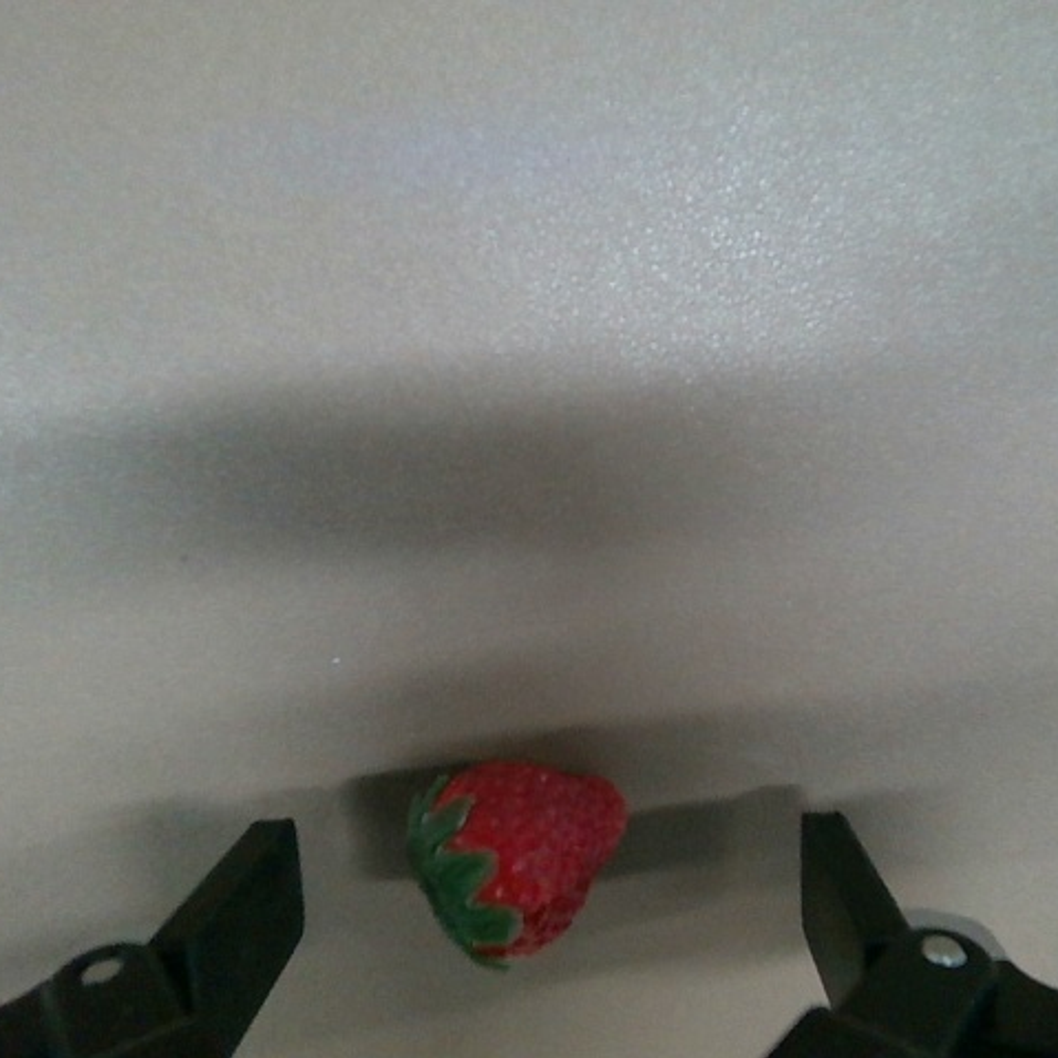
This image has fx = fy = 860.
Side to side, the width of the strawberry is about 3.3 cm.
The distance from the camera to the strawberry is 13.2 cm.
